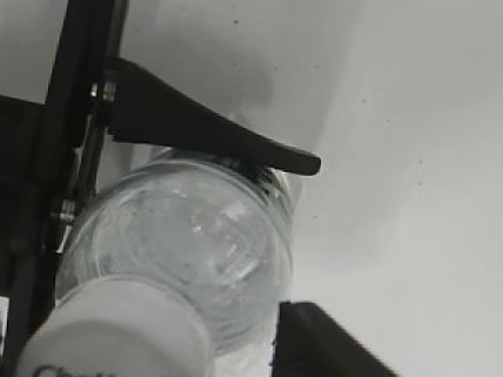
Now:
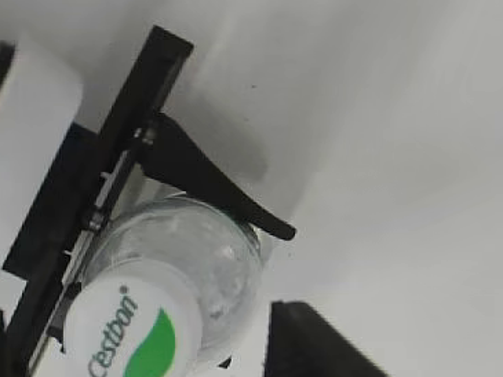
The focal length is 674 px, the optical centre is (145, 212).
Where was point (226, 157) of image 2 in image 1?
[220, 89]
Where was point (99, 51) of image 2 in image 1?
[43, 2]
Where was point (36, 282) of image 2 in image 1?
[20, 297]
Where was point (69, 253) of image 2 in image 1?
[56, 251]
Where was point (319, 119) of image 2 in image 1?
[319, 14]
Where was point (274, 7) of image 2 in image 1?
out of view
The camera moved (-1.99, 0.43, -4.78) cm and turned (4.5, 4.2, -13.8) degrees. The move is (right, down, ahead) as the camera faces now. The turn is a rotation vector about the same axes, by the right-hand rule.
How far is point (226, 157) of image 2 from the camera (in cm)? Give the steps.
Same point in image 1: (220, 89)
Lens distortion: small
Corrected for the turn = (220, 89) rotated by (-4.5, -4.2, 13.8) degrees = (191, 158)
Disparity in x = 191 - 226 = -35 px
Pixels from centre = 191 - 145 = 46 px
Depth = (focal length * move right - pixels from centre * move ahead) / disparity = (674 * (-1.99) - 46 * (-4.78)) / (-35) = (-1341.26 - (-219.88)) / (-35) = -1121.38 / (-35) = 32.0 cm
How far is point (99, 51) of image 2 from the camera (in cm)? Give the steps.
Same point in image 1: (43, 2)
Lens distortion: small
Corrected for the turn = (43, 2) rotated by (-4.5, -4.2, 13.8) degrees = (42, 33)
Disparity in x = 42 - 99 = -57 px
Pixels from centre = 42 - 145 = -103 px
Depth = (focal length * move right - pixels from centre * move ahead) / disparity = (674 * (-1.99) - (-103) * (-4.78)) / (-57) = (-1341.26 - 492.34) / (-57) = -1833.6 / (-57) = 32.2 cm
